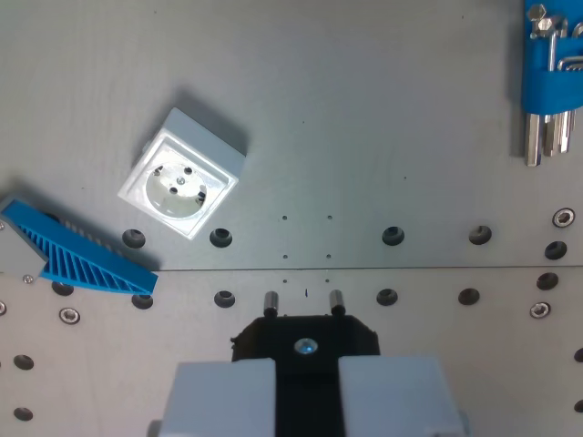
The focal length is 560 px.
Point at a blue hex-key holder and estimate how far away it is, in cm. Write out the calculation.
Pixel: (79, 263)
Opposite edges: (60, 281), (83, 238)
Apparent span = √((83 − 60)² + (281 − 238)²) = 49 px
Physical span ≈ 3.6 cm
Depth = focal length × physical span ÷ apparent span = 560 × 3.6 ÷ 49 = 41.1 cm
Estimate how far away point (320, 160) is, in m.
0.419
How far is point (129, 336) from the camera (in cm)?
49.2
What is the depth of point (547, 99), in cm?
37.8
